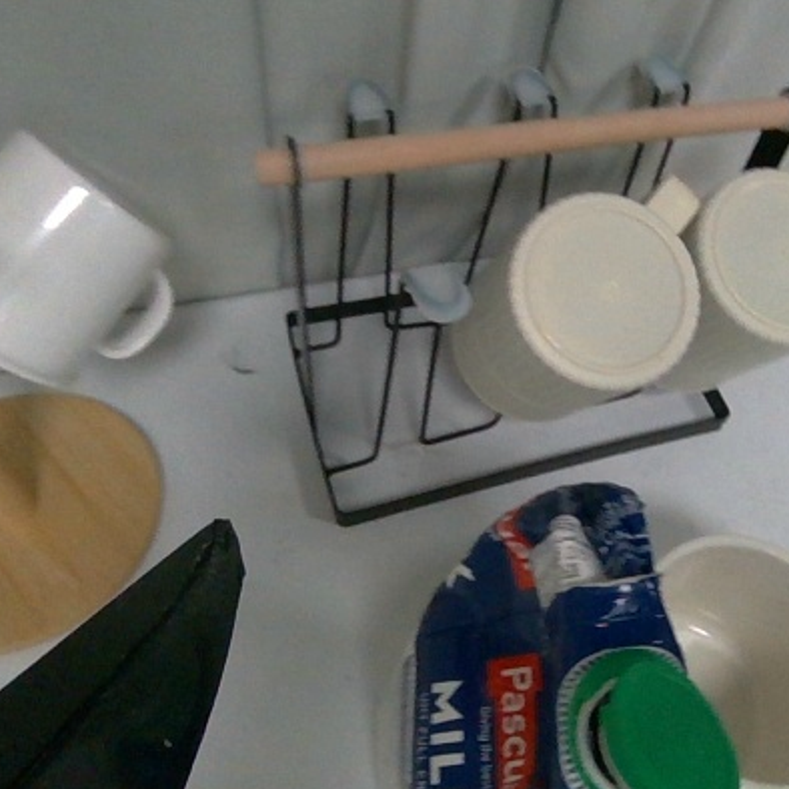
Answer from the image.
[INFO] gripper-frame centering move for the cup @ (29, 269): Left 159 mm, down 36 mm.
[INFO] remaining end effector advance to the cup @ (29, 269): 168 mm.
